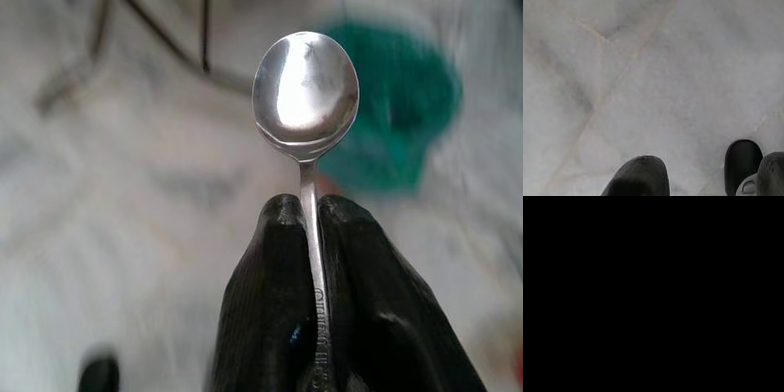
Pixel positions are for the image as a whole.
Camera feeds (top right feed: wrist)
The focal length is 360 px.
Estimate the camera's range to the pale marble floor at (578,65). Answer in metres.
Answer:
0.713m.
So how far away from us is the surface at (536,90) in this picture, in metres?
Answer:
0.723m.
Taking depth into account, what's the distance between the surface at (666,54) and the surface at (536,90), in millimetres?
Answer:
263mm.
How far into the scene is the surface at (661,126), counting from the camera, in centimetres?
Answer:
67.8cm.
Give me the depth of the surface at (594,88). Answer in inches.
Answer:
27.7in.
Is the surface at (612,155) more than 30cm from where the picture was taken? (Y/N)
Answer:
Y.
